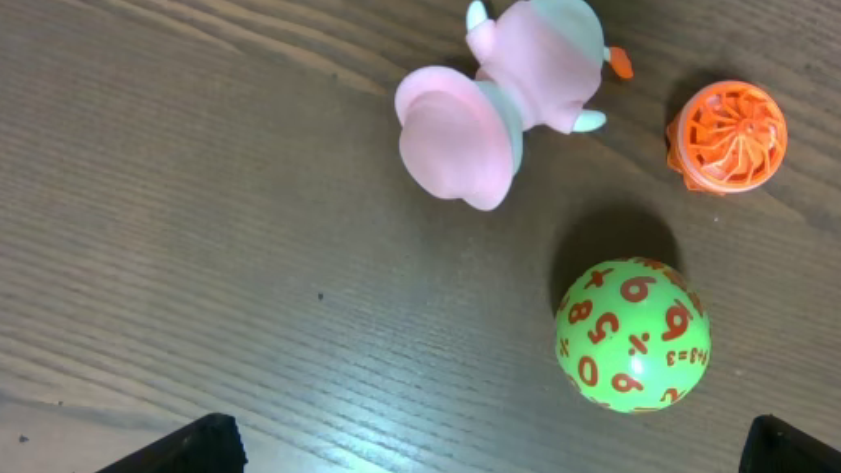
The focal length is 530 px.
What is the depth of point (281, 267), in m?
0.259
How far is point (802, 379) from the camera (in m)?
0.271
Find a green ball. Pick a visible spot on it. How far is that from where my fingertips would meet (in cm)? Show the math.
Where the fingertips would meet: at (476, 444), depth: about 9.5 cm
Green ball: at (632, 319), depth: about 20.2 cm
Ahead = object depth - fingertip depth = 20.2 - 9.5 = 10.7 cm
Right of the fingertips: about 5.9 cm
Down from the fingertips: about -1.0 cm
Distance = sqrt(ahead^2 + right^2 + down^2) = sqrt(10.7^2 + 5.9^2 + (-1.0)^2) = 12.3 cm
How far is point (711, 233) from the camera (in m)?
0.269
